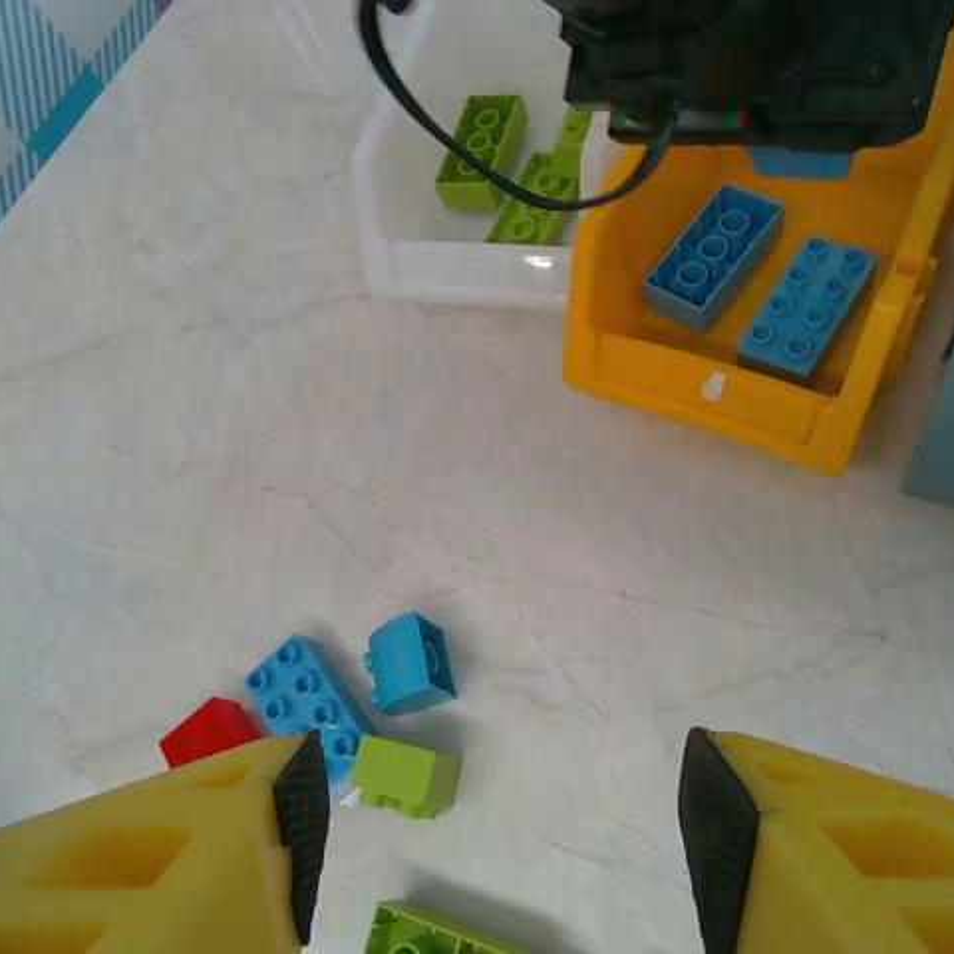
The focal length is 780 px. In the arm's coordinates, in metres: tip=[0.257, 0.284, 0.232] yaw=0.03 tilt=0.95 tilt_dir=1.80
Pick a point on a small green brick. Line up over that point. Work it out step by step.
Small green brick: pixel (412, 780)
Spot straight below the gripper: (664, 836)
Gap right in the image ≈ -0.086 m
Gap up in the image ≈ 0.019 m
Image right, in the arm's axes = (cos(yaw), sin(yaw)) = (cos(0.03), sin(0.03)) = (1.000, 0.030)
Image up, in the arm's axes = (-sin(yaw), cos(yaw)) = (-0.030, 1.000)
Move = gap right * image right + gap up * image up = -0.086 * (1.000, 0.030) + 0.019 * (-0.030, 1.000) = (-0.087, 0.016) m
Goal = tip + move = (0.257, 0.284) + (-0.087, 0.016) = (0.170, 0.300) m
Length of the move = sqrt((-0.087)^2 + 0.016^2) = 0.088 m
Lined up already (within 0.02 m)? 0.088 >= 0.02, so no
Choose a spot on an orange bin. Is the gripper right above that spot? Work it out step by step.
Orange bin: pixel (629, 356)
Spot straight below the gripper: (664, 836)
Gap right in the image ≈ 0.007 m (measured parallel to the ground, though from here the point appears left of the landing spot)
Gap up in the image ≈ 0.176 m
Image right, in the arm's axes = (cos(yaw), sin(yaw)) = (cos(0.03), sin(0.03)) = (1.000, 0.030)
Image up, in the arm's axes = (-sin(yaw), cos(yaw)) = (-0.030, 1.000)
Move = gap right * image right + gap up * image up = 0.007 * (1.000, 0.030) + 0.176 * (-0.030, 1.000) = (0.002, 0.176) m
Goal = tip + move = (0.257, 0.284) + (0.002, 0.176) = (0.259, 0.460) m
Length of the move = sqrt(0.002^2 + 0.176^2) = 0.176 m
Lined up (within 0.02 m)? 0.176 >= 0.02, so no
